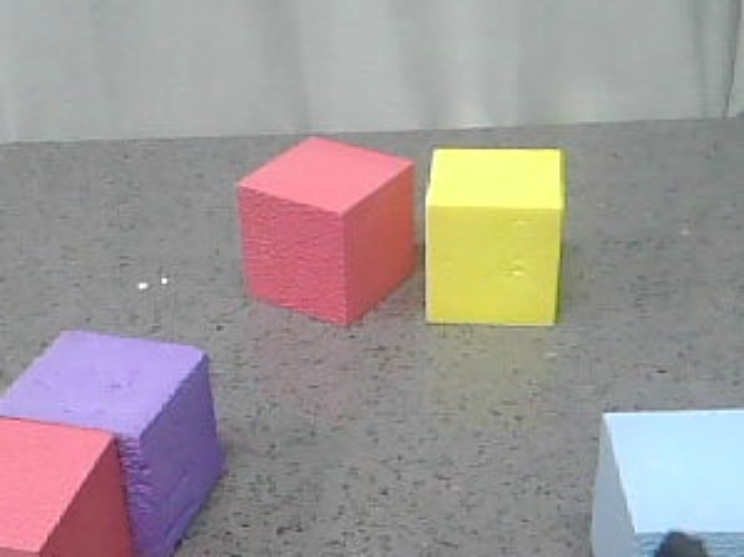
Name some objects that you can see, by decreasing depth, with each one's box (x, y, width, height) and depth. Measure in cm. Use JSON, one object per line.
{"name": "red cube", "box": [239, 137, 177, 189], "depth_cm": 54.5}
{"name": "yellow cube", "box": [425, 149, 140, 177], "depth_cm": 53.7}

